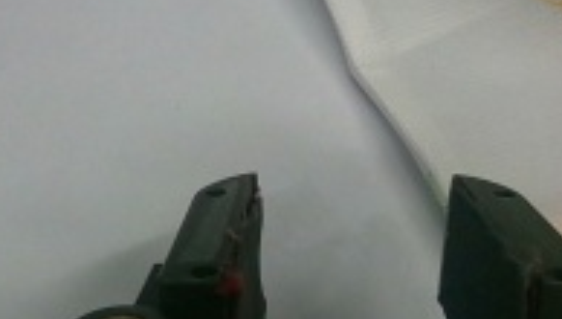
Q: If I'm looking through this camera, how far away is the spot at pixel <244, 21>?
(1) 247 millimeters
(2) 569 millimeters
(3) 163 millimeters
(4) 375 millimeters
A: (3)
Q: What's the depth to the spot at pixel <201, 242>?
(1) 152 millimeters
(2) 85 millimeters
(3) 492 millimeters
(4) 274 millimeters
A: (2)
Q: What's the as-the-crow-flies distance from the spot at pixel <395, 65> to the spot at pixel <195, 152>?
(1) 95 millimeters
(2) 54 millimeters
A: (2)
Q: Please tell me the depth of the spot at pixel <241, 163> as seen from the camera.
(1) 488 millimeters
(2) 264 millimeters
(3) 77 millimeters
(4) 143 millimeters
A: (4)
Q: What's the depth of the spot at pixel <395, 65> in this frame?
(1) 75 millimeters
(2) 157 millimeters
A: (2)
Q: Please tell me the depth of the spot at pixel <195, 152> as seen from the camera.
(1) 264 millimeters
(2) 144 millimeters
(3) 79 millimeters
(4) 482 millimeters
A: (2)
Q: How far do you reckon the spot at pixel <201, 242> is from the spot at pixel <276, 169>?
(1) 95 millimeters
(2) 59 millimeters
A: (2)
